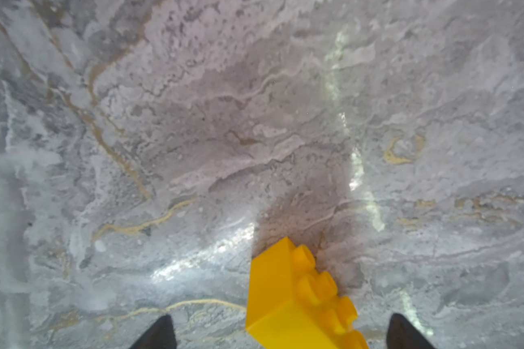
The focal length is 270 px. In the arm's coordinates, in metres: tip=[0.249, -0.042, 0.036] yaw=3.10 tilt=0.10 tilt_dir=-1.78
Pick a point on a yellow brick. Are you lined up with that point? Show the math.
Yellow brick: pixel (299, 318)
Where the gripper would land: (275, 330)
Error right in the image ≈ 0.008 m
Error up in the image ≈ 0.006 m
Image right, in the arm's axes = (cos(yaw), sin(yaw)) = (cos(3.10), sin(3.10)) = (-0.999, 0.042)
Image up, in the arm's axes = (-sin(yaw), cos(yaw)) = (-0.042, -0.999)
Move = error right × image right + error up × image up = 0.008 × (-0.999, 0.042) + 0.006 × (-0.042, -0.999) = (-0.008, -0.006) m
Goal = tip + move = (0.249, -0.042) + (-0.008, -0.006) = (0.241, -0.048) m
Distance to move = √((-0.008)² + (-0.006)²) = 0.010 m
Lined up (within 0.02 m)? 0.010 < 0.02, so yes
